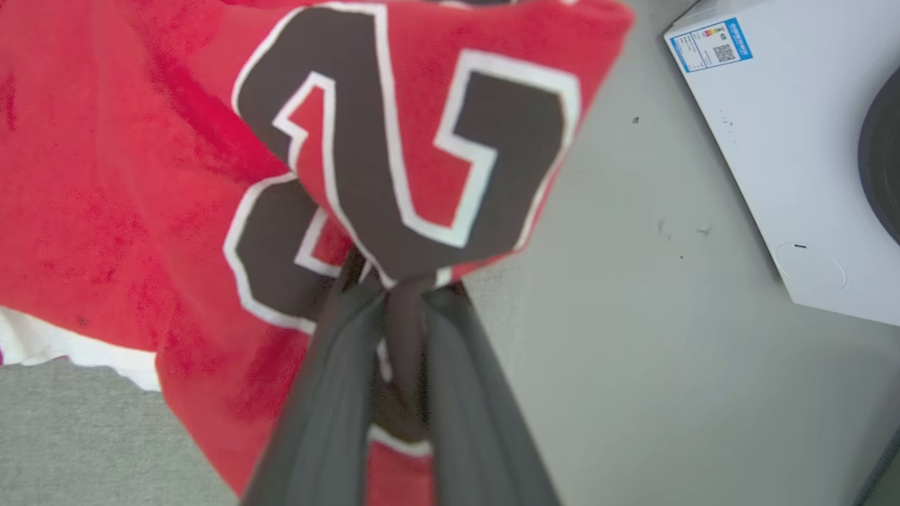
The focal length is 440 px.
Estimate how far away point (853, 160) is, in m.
0.574
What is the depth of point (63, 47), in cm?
14.5
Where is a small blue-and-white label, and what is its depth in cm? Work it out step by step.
Pixel: (707, 45)
Endpoints: (676, 57), (744, 37)
Size in the image = √((744 − 676)² + (57 − 37)²) = 71 px
Real size ≈ 9.9 cm
Distance = focal length × real size / size in the image = 440 × 9.9 / 71 = 61.4 cm
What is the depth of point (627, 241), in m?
0.756
